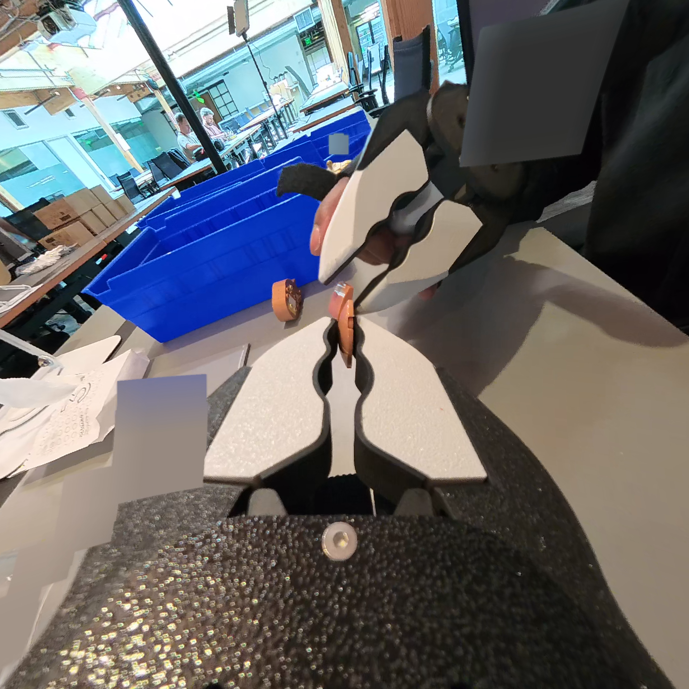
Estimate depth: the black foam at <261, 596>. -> about 1.7 in
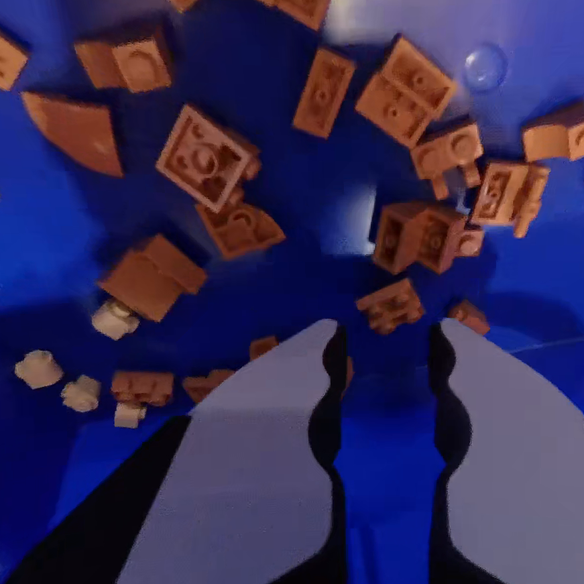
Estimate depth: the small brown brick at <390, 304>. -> about 5.9 in
